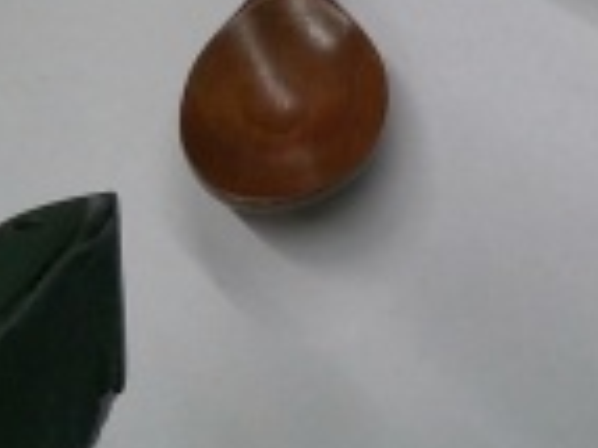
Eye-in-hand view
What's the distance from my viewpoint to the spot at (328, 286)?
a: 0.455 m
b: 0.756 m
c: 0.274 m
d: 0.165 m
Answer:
d
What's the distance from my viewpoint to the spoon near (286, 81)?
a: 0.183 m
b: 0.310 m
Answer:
a
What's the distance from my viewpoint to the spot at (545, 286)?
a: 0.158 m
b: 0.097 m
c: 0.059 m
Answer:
a
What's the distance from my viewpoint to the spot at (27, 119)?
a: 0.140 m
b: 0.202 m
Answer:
b
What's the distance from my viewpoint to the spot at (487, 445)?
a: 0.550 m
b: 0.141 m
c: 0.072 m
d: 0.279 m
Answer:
b
